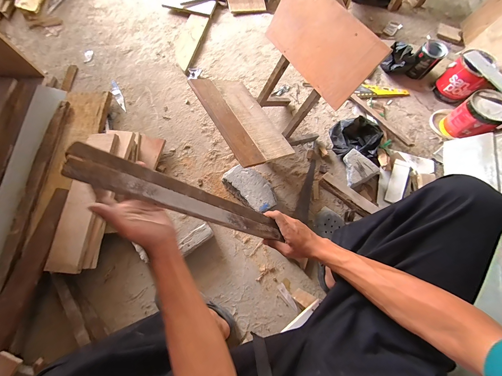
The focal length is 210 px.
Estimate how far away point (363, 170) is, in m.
0.81
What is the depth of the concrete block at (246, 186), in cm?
80.4
